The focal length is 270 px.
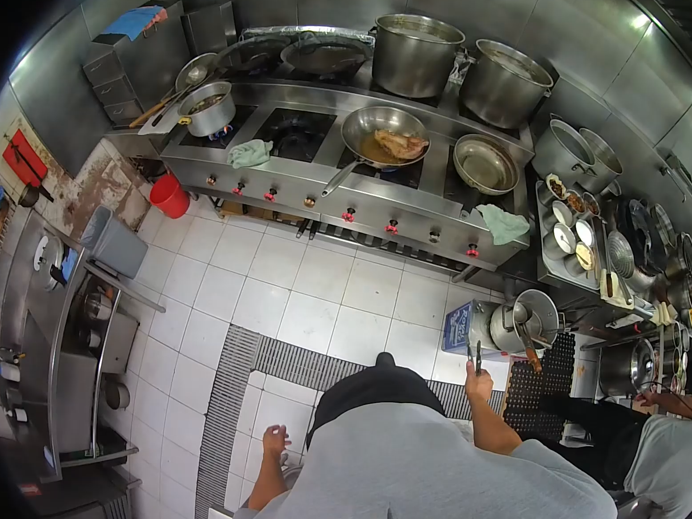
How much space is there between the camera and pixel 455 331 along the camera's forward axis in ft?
4.32

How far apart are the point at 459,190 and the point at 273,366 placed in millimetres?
1313

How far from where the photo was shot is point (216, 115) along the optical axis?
3.144 feet

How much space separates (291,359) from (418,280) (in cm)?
89.3

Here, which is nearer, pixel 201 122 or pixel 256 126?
pixel 201 122

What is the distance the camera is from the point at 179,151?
1127mm

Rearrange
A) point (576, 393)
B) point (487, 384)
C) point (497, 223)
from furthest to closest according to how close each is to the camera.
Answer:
point (576, 393) → point (497, 223) → point (487, 384)

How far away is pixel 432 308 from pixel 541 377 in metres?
0.95

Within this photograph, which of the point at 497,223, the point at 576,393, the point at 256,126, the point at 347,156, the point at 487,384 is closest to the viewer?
the point at 487,384

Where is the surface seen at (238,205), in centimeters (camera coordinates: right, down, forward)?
(-67.2, -33.7, 157.6)

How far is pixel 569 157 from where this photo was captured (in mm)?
770

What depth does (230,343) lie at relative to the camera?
58.06 inches

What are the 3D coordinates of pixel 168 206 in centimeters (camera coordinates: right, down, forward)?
(-126.9, -38.6, 161.4)

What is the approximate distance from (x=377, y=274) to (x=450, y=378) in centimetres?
75.4

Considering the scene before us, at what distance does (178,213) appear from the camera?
172.3 centimetres

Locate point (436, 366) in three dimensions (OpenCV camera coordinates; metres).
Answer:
(0.510, 0.613, 1.410)

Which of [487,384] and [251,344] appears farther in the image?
[251,344]

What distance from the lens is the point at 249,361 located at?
144.3 cm

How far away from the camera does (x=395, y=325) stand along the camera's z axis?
1.51 meters

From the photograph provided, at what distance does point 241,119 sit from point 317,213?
594 mm

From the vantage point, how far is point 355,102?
1134mm

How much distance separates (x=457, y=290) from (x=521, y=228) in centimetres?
82.9
